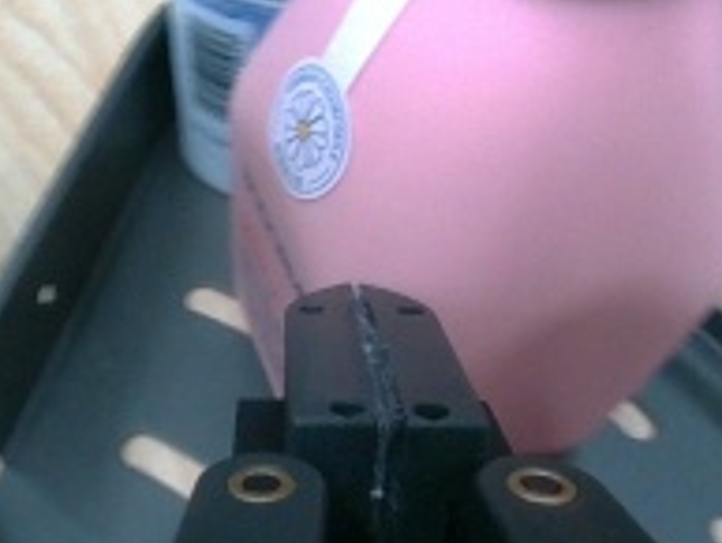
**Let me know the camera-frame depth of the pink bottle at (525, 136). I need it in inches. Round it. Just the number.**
4

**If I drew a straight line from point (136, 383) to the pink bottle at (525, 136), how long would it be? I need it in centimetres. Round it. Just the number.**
10

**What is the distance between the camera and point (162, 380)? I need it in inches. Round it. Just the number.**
7

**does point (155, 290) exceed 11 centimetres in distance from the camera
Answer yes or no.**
yes

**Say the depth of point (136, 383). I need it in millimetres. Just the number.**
174

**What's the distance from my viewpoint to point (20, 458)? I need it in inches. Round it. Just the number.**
6

